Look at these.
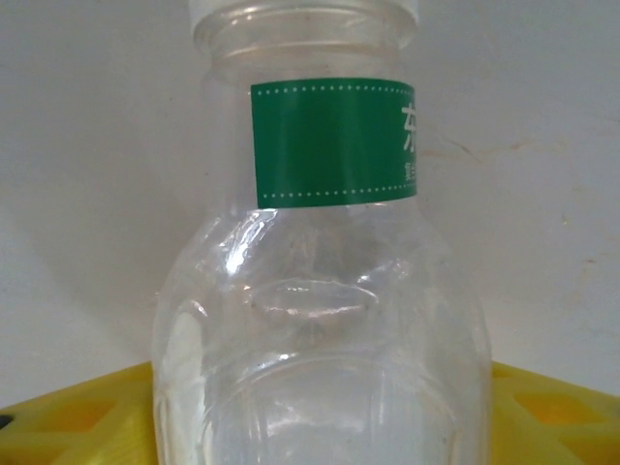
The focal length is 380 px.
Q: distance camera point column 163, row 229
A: about 0.104 metres
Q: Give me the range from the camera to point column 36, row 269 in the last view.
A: about 0.106 metres
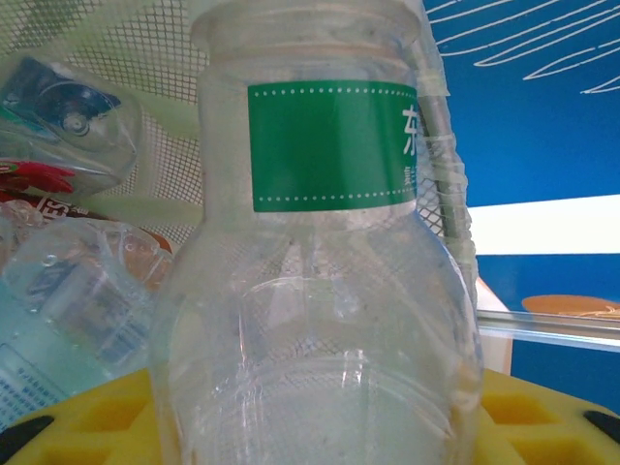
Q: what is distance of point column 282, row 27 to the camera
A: about 0.075 metres
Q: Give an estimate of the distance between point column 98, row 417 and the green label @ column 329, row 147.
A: about 0.063 metres
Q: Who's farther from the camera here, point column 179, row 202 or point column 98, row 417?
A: point column 179, row 202
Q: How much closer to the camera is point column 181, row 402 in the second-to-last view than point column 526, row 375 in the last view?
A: 0.599 metres
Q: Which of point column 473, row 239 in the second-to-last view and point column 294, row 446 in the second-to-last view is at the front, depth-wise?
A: point column 294, row 446 in the second-to-last view
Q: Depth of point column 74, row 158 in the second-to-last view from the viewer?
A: about 0.098 metres
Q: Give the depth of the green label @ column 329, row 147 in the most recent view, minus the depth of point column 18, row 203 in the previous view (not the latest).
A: -0.028 metres
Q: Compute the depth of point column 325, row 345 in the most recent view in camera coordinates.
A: about 0.066 metres
